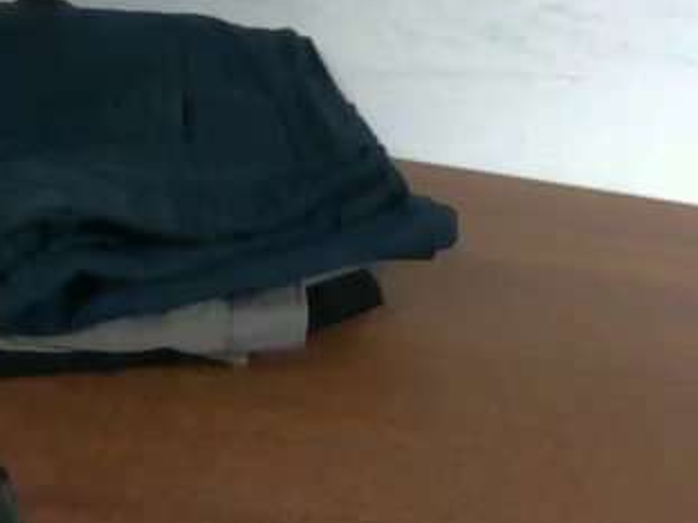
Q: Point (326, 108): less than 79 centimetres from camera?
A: Yes
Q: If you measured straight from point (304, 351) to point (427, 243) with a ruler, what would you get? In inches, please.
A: About 3.5 inches
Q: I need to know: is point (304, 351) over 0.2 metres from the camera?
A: Yes
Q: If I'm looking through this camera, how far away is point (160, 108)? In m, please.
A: About 0.444 metres
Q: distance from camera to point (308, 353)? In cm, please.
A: About 39.7 centimetres
